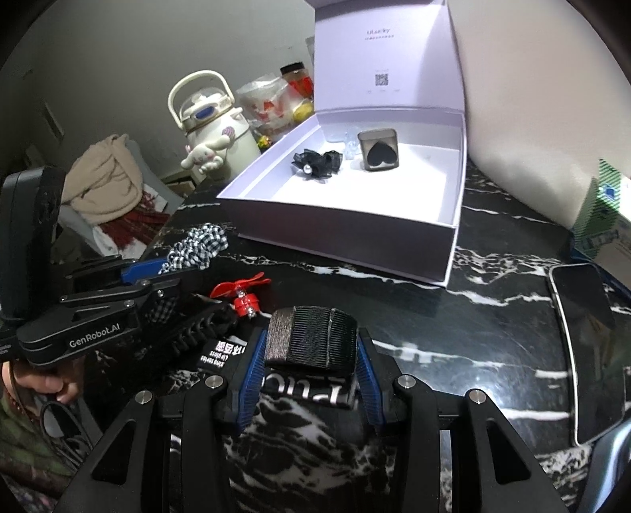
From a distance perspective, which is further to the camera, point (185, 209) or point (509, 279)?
point (185, 209)

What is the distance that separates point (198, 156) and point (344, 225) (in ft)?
0.825

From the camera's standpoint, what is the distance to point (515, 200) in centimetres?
19.2

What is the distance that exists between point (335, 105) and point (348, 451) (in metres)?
0.397

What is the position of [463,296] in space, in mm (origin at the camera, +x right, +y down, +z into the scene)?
(108, 28, 153)

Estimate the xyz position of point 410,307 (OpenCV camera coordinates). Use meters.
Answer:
(0.068, 0.036, 0.162)

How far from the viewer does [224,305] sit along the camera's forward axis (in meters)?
0.175

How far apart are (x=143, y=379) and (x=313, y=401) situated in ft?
0.602

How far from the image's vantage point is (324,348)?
9.4cm

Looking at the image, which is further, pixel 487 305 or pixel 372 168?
pixel 372 168

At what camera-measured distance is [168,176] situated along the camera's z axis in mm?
976

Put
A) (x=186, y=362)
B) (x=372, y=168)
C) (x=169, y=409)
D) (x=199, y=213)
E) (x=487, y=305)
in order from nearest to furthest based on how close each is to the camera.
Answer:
(x=169, y=409), (x=487, y=305), (x=186, y=362), (x=372, y=168), (x=199, y=213)

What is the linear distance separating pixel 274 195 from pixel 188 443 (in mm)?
290

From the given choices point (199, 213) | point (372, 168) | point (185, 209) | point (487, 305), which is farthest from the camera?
point (185, 209)

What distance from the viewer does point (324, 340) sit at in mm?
95

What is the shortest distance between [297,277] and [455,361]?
0.143 metres

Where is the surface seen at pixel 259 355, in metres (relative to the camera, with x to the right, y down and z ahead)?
(-0.022, 0.040, 0.091)

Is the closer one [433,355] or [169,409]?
[169,409]

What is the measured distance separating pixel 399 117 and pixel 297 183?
0.167m

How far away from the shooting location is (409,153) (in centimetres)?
28.7

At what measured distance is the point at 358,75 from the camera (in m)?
0.278

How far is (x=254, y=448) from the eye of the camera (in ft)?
0.406

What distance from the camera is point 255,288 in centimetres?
21.7
